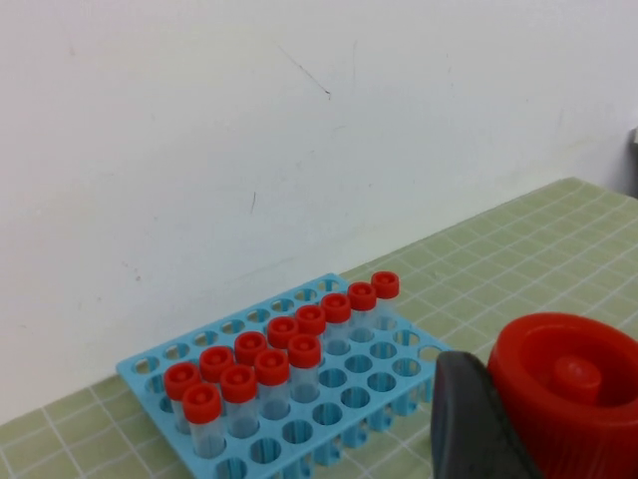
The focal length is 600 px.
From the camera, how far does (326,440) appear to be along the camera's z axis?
0.544m

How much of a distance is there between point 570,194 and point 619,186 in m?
0.243

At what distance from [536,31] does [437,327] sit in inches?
18.08

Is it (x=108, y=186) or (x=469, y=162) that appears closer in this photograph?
(x=108, y=186)

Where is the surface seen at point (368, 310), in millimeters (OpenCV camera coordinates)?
(48, 65, 612)

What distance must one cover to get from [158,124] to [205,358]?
0.229m

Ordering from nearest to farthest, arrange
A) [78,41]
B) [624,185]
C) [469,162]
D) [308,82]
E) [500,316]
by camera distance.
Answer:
[78,41] < [308,82] < [500,316] < [469,162] < [624,185]

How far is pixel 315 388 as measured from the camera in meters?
0.581

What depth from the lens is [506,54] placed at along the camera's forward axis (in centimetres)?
84.4

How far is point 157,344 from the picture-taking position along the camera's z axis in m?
0.695

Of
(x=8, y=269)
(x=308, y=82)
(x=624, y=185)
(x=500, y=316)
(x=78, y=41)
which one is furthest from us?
(x=624, y=185)

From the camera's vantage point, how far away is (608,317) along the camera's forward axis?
73.0 centimetres

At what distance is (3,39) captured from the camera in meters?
0.486

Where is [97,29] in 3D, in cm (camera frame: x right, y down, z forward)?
(-19.2, -18.6, 52.4)

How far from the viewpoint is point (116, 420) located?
2.135 feet

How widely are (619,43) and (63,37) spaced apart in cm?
88.5

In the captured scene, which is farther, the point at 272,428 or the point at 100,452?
the point at 100,452

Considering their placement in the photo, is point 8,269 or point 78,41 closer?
point 78,41

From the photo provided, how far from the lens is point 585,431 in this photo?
0.095 meters

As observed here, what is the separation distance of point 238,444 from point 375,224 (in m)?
0.372

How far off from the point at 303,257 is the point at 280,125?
17.5 cm

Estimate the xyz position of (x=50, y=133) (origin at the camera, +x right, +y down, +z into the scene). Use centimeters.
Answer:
(-23.7, -9.9, 53.5)

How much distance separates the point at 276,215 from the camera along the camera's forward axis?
707 millimetres
